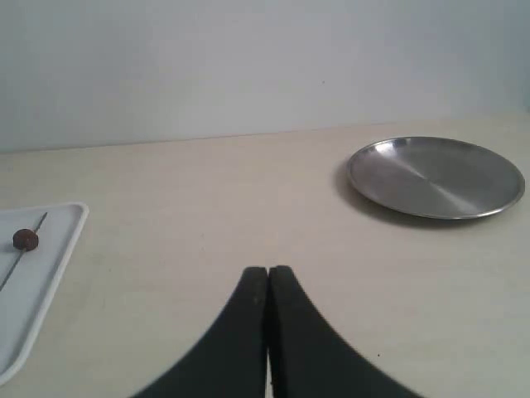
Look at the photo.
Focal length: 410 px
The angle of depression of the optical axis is 33°.
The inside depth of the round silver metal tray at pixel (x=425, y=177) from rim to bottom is 13 millimetres.
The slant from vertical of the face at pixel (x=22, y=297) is 89°.
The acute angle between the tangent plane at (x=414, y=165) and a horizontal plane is 4°.
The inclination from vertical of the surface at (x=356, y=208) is 90°.
